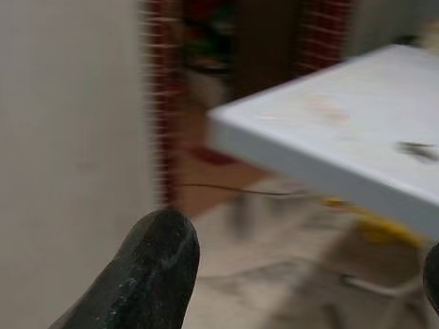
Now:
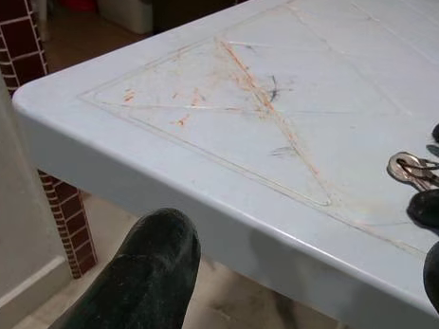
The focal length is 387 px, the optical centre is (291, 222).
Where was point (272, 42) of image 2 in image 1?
[337, 92]
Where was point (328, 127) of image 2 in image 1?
[367, 130]
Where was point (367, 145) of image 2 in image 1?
[388, 138]
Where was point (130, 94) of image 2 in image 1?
[265, 114]
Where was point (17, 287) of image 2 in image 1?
hidden
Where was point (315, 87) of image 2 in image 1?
[361, 113]
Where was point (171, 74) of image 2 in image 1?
[283, 107]
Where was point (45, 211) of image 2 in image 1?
hidden
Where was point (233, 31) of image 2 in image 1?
[314, 87]
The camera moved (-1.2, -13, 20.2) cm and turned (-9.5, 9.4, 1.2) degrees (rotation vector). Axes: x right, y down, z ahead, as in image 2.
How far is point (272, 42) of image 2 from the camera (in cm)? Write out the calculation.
In image 1: (337, 92)
Lens distortion: small
With the camera's turn undone = (337, 92) rotated by (9.5, -9.4, -1.2) degrees = (271, 16)
Shift in y = 16 - 42 = -26 px
Pixels from centre = 16 - 222 = -206 px
Depth = (focal length · move down - pixels from centre · move ahead) / shift = (387 · (-13) - (-206) · 20.2) / (-26) = (-5031 - (-4161.2)) / (-26) = -869.8 / (-26) = 33.5 cm
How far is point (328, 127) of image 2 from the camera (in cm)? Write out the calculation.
In image 1: (367, 130)
Lens distortion: small
With the camera's turn undone = (367, 130) rotated by (9.5, -9.4, -1.2) degrees = (302, 60)
Shift in y = 60 - 127 = -67 px
Pixels from centre = 60 - 222 = -162 px
Depth = (focal length · move down - pixels from centre · move ahead) / shift = (387 · (-13) - (-162) · 20.2) / (-67) = (-5031 - (-3272.4)) / (-67) = -1758.6 / (-67) = 26.2 cm
